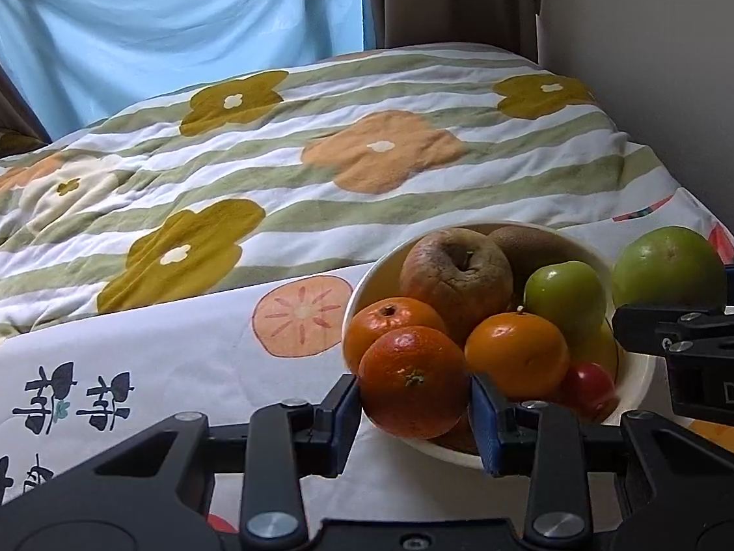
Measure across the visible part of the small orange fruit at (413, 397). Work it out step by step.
Real size ≈ 3.4 cm
Endpoints: (413, 326), (413, 437)
Size in the image = 437 - 326 = 111 px
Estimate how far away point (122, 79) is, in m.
1.28
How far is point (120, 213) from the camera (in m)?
0.82
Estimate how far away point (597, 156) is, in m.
0.78
